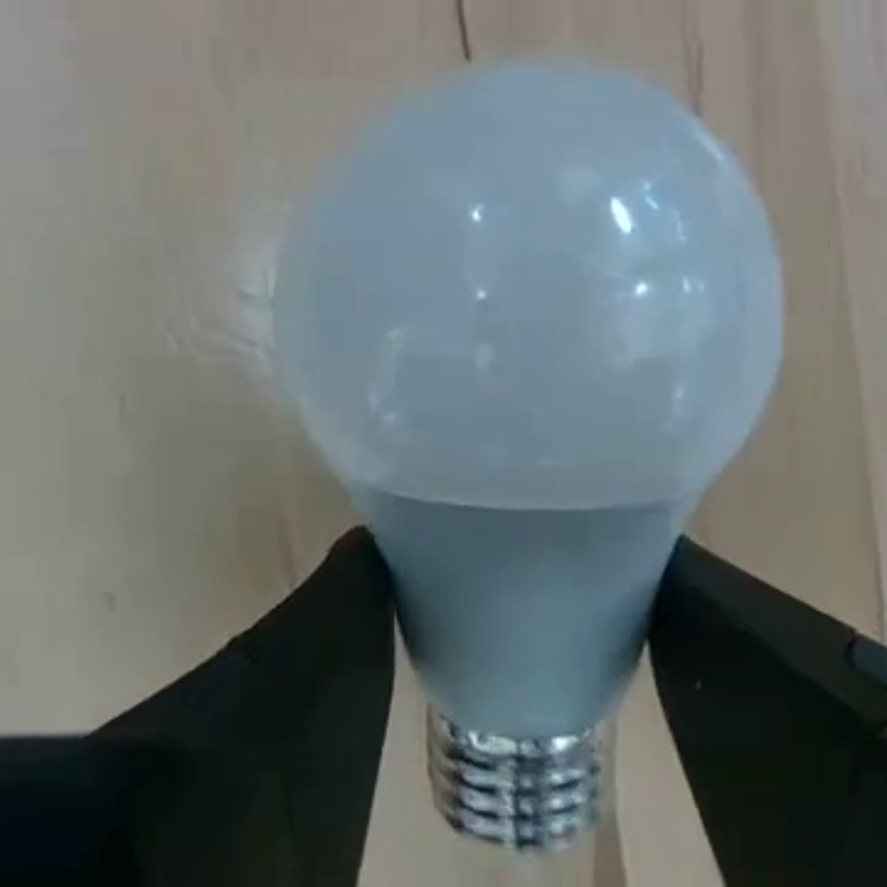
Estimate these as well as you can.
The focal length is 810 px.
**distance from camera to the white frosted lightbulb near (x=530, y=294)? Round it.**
9 cm.

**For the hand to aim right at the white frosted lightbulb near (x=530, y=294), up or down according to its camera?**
Up.

